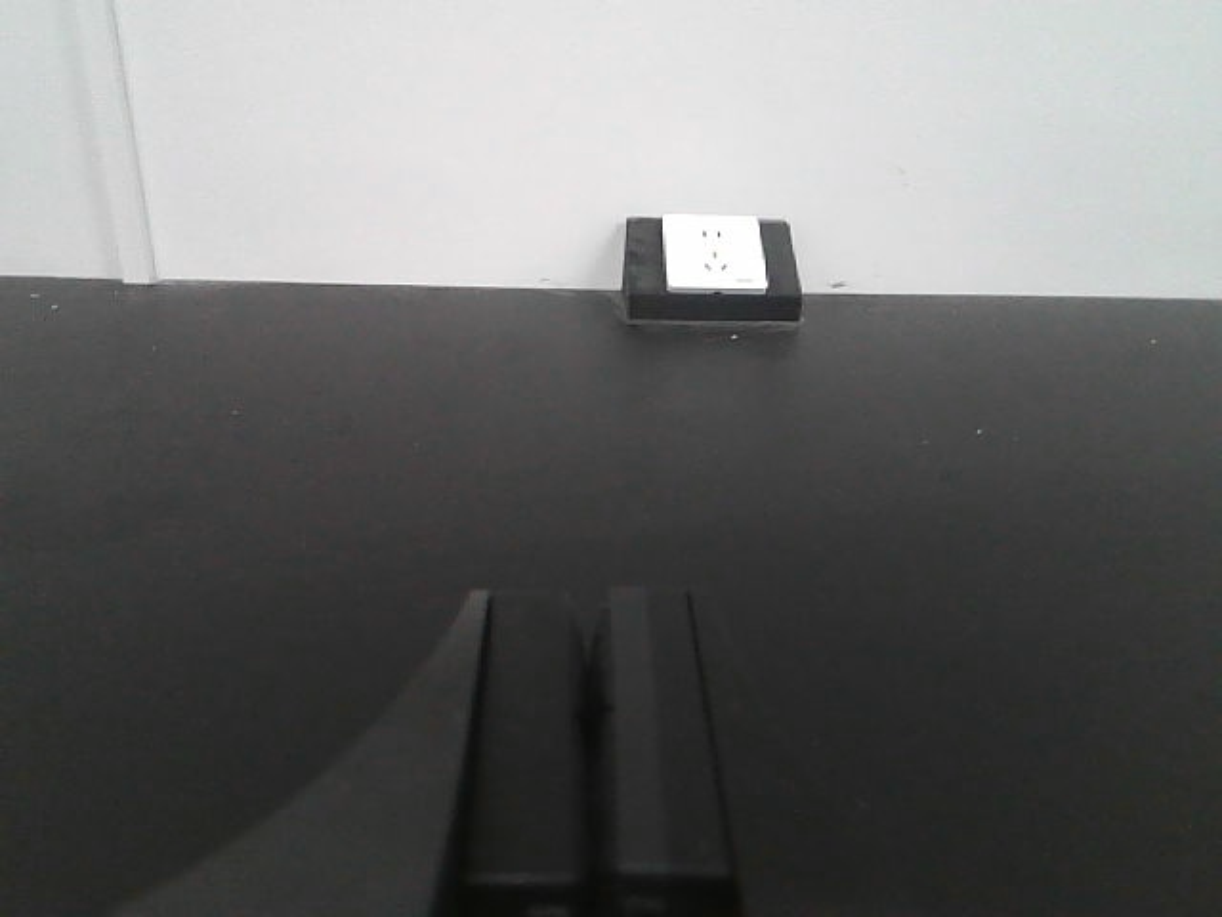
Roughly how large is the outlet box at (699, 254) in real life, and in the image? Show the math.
True span: about 8.4 cm
Edges: (665, 254), (762, 254)
Apparent span = 762 - 665 = 97 px
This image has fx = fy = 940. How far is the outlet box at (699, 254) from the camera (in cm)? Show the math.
Depth = focal length * true span / apparent span = 940 * 8.4 / 97 = 81.4 cm
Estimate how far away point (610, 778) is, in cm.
8.5
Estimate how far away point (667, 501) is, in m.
0.513
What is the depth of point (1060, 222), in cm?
85.8
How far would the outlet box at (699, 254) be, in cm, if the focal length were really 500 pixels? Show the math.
Depth = focal length * true span / apparent span = 500 * 8.4 / 97 = 43.3 cm
